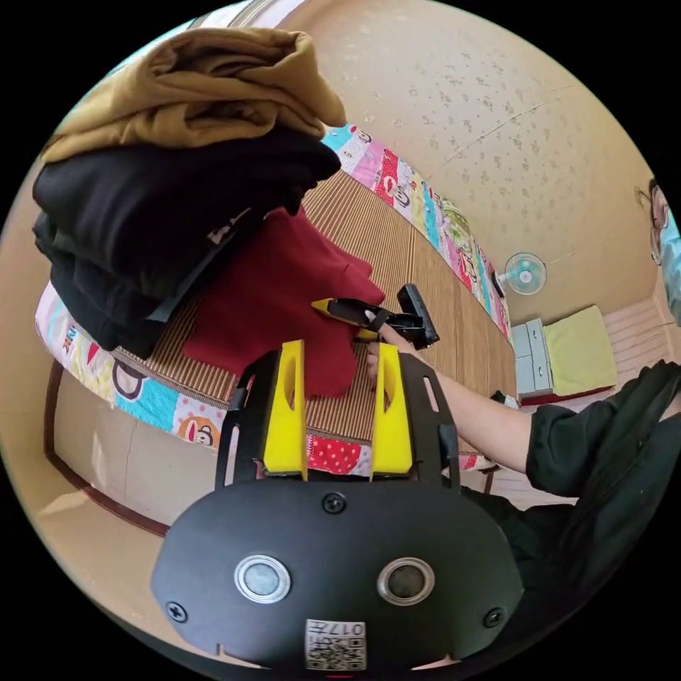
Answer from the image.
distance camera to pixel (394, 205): 82.9 cm
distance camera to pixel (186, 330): 31.2 cm
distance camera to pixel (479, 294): 117.6 cm
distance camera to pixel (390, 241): 73.2 cm
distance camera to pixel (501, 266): 147.8 cm
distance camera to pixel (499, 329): 127.2 cm
